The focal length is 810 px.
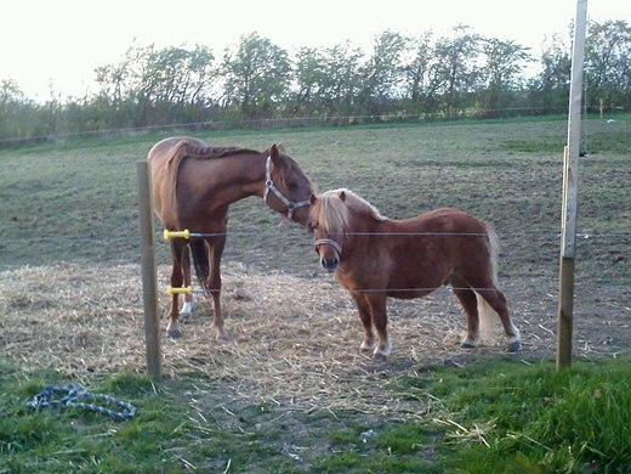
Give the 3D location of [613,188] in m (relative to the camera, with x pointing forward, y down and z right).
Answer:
(11.05, -0.66, 4.09)

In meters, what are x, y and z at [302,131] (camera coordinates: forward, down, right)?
(15.55, -2.02, -0.24)

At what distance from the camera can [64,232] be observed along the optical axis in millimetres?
11183

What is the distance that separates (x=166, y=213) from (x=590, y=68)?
563 cm

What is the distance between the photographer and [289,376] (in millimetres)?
5415

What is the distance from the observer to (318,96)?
1396cm

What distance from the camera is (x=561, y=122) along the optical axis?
41.3ft

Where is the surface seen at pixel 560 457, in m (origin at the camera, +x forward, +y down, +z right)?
(3.73, 1.02, 1.13)

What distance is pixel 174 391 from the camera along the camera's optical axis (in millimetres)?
5162

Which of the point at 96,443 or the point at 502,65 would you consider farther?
the point at 502,65

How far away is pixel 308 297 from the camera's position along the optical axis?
7.43 m

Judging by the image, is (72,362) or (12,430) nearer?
(12,430)

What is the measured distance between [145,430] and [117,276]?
4257 mm

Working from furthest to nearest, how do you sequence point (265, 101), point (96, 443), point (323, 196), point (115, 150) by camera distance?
point (115, 150)
point (265, 101)
point (323, 196)
point (96, 443)

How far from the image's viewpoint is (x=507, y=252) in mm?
8733

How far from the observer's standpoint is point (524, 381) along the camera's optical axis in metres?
4.74

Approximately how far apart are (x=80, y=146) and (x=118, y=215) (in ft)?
22.9

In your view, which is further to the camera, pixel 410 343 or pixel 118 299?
pixel 118 299

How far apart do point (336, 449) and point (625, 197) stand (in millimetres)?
7604

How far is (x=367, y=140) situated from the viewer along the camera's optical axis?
50.0 ft

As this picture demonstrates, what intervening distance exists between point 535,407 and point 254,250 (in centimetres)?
572

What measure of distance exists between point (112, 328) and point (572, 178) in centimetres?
378

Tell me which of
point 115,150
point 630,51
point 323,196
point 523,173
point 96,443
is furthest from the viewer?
point 115,150
